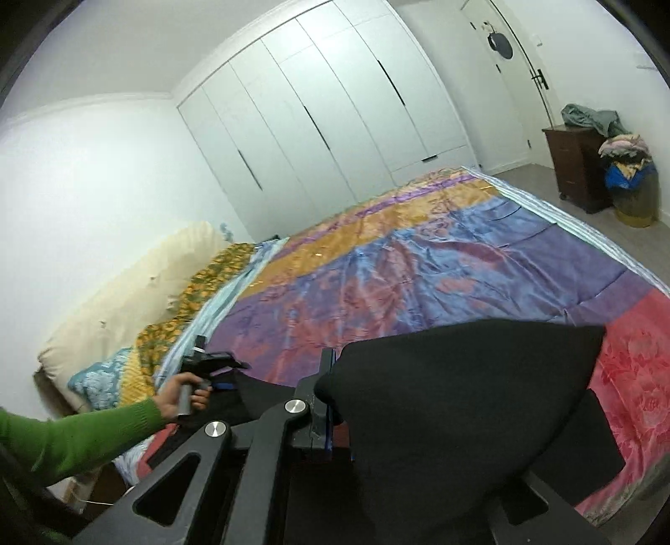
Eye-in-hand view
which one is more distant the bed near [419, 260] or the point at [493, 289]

bed near [419, 260]

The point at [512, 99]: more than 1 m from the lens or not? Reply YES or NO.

YES.

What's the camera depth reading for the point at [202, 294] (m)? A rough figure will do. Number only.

1.2

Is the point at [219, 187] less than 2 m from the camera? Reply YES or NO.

NO.

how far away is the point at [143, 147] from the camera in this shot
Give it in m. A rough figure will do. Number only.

1.5

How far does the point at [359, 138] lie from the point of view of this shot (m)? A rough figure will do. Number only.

2.0

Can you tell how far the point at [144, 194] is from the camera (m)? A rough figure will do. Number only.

1.5

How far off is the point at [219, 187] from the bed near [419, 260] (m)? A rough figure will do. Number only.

2.5

